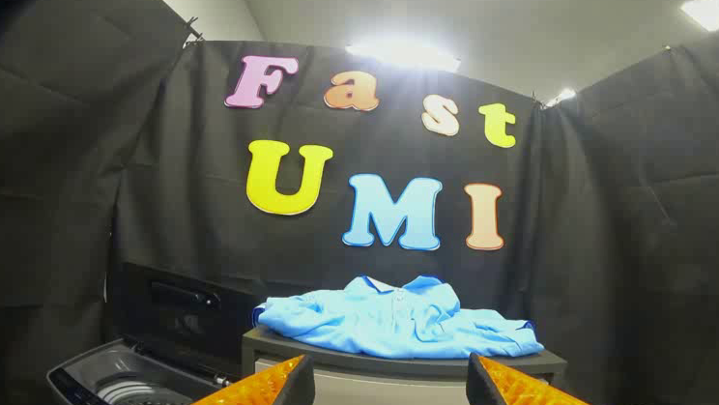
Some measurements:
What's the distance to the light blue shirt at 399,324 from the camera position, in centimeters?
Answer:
Looks like 39.6 cm.
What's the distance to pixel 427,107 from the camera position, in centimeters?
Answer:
Looks like 129.7 cm.
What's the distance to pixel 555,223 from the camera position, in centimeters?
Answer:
Looks like 105.9 cm.
